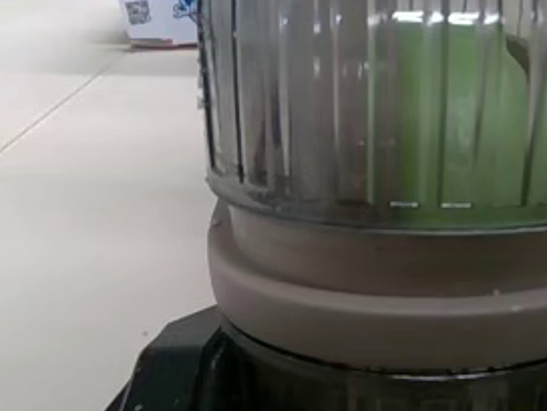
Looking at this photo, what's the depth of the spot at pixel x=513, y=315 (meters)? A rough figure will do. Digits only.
0.06
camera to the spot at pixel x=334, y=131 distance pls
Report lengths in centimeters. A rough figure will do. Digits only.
6
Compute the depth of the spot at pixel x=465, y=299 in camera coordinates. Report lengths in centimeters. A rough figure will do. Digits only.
6
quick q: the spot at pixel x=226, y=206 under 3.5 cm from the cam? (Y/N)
N.
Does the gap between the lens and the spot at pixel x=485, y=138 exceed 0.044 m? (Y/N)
Y.
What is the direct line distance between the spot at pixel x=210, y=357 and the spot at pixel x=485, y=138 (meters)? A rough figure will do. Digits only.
0.03
